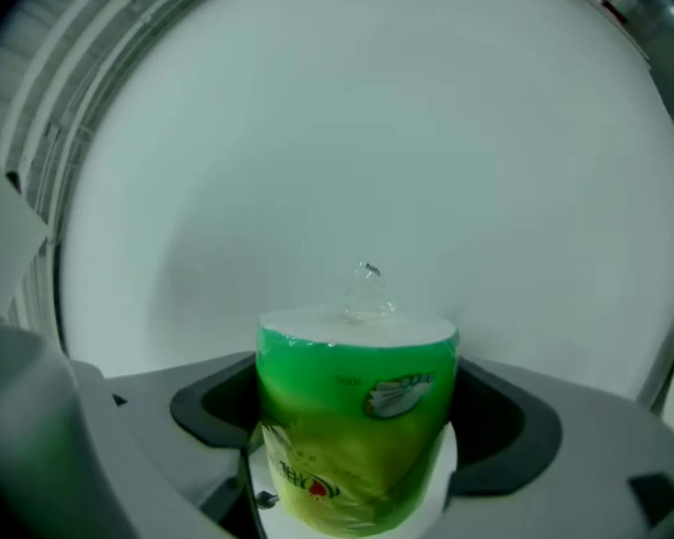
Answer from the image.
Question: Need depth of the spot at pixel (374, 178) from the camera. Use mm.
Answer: 150 mm

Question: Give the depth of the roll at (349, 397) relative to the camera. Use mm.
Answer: 58 mm

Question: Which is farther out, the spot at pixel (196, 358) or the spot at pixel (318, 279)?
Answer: The spot at pixel (196, 358)

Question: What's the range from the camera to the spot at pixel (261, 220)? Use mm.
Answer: 176 mm

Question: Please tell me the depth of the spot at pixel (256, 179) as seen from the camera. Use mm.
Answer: 174 mm

